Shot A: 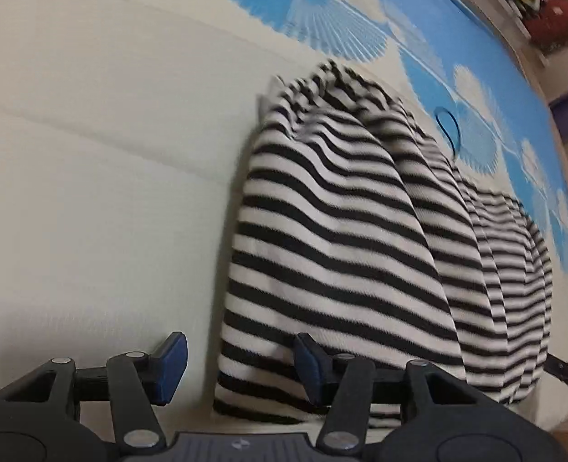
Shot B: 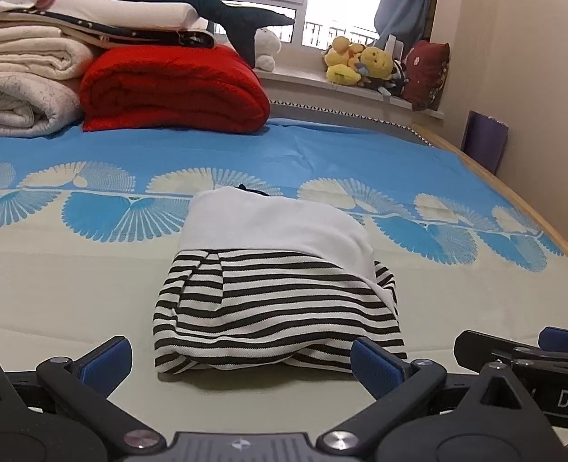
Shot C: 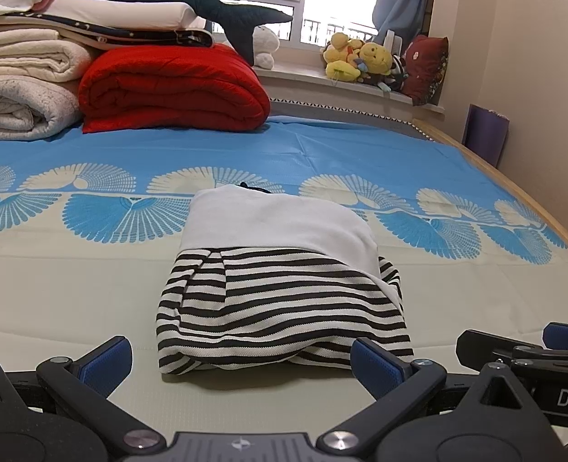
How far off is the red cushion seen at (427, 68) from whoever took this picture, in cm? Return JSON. {"estimate_cm": 140.1}
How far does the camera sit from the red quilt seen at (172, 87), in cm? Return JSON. {"estimate_cm": 85.1}
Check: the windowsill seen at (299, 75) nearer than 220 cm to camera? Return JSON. {"estimate": true}
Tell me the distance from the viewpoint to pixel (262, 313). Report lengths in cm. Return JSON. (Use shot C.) {"estimate_cm": 30.9}
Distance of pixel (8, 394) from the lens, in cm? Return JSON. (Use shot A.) {"estimate_cm": 5.4}
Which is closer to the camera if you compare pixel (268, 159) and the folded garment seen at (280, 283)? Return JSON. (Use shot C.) {"estimate": "folded garment seen at (280, 283)"}
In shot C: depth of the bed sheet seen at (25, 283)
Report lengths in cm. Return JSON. {"estimate_cm": 34.7}
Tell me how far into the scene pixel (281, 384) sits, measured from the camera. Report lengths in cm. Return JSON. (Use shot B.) {"estimate_cm": 31.2}
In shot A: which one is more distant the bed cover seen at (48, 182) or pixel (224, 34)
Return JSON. {"estimate": "pixel (224, 34)"}
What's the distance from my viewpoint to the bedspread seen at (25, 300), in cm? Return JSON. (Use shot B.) {"estimate_cm": 32.1}
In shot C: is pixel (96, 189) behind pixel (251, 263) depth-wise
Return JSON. {"estimate": true}
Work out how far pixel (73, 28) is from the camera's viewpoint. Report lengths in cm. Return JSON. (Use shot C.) {"estimate_cm": 74.5}
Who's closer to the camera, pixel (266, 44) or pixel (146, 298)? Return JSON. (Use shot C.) {"estimate": "pixel (146, 298)"}
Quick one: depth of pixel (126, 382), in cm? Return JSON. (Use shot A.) {"estimate_cm": 7.6}
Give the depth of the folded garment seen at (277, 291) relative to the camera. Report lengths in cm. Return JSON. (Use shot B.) {"estimate_cm": 33.5}
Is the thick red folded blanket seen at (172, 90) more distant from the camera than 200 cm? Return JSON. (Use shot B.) {"estimate": false}
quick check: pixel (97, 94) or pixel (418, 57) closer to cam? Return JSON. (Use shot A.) {"estimate": "pixel (97, 94)"}
